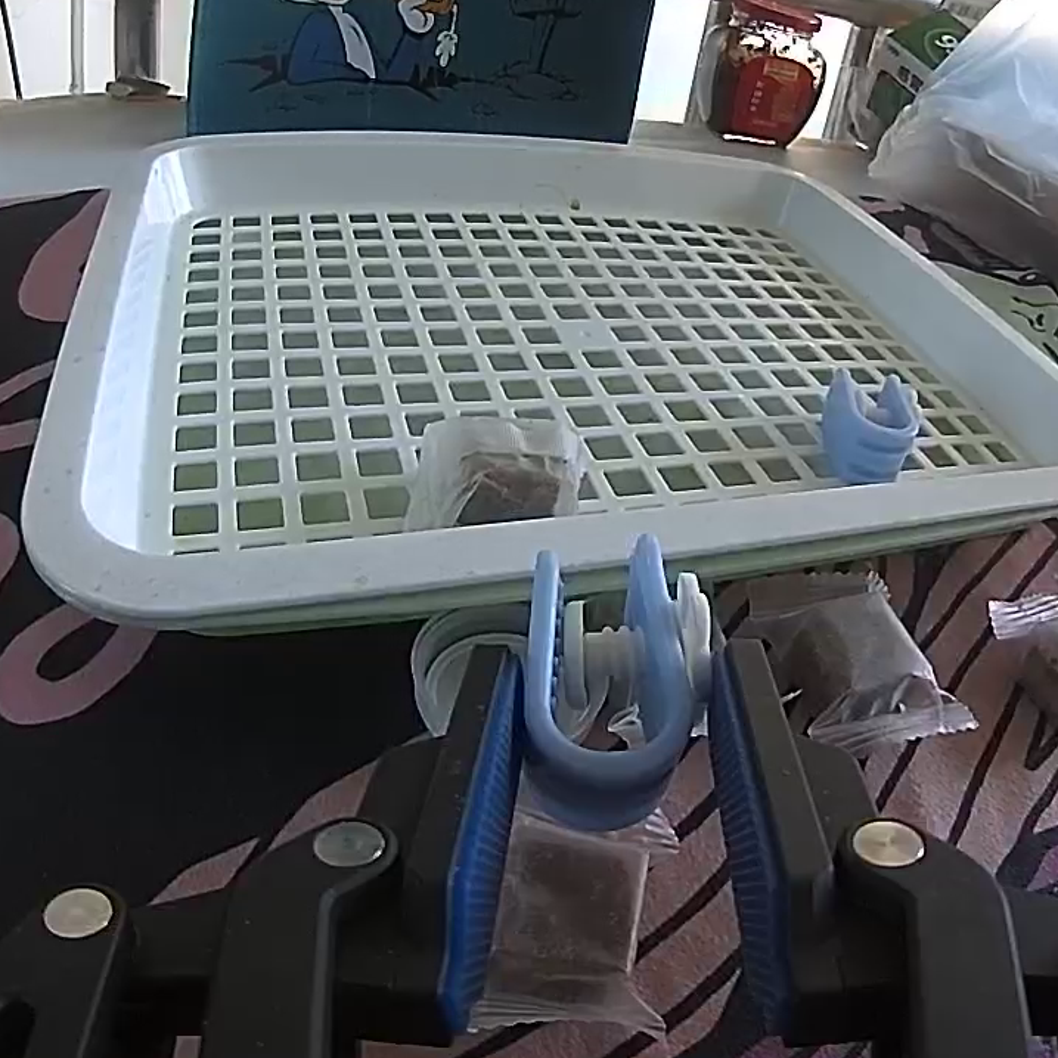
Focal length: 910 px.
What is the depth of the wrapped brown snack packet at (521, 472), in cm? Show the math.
Physical size ~ 4.0 cm
Endpoints: (413, 472), (586, 472)
Size in pixels = 586 - 413 = 173 px
Depth = focal length * physical size / size in pixels = 910 * 4.0 / 173 = 21.0 cm
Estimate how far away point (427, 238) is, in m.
0.34
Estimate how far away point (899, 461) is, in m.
0.26
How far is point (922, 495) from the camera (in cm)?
21.4
